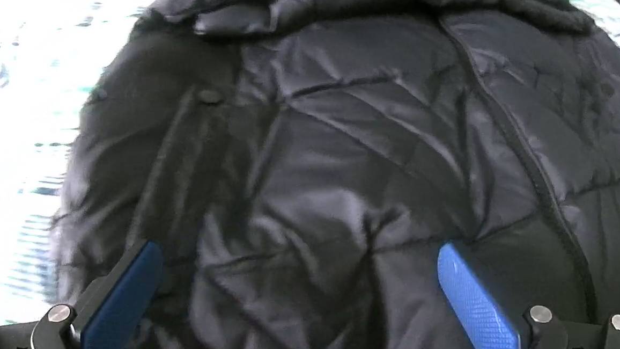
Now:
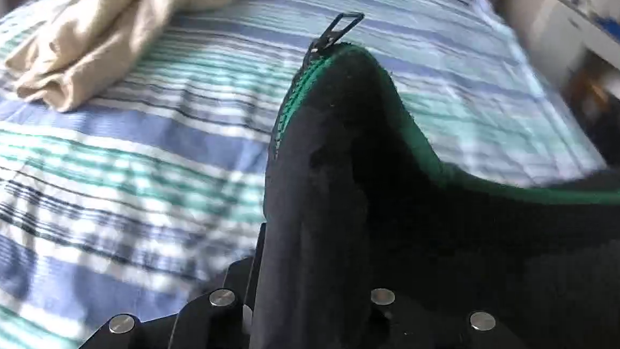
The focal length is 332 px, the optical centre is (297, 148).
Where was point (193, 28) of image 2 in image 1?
out of view
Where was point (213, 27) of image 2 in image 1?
out of view
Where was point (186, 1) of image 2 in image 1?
out of view
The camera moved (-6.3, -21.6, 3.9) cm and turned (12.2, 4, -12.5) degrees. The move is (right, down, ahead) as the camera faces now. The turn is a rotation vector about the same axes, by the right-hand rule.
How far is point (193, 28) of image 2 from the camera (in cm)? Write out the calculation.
In image 1: out of view, so can't triangulate
Estimated depth ≈ 56.4 cm
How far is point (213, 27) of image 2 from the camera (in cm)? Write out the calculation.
In image 1: out of view, so can't triangulate
Estimated depth ≈ 57.8 cm
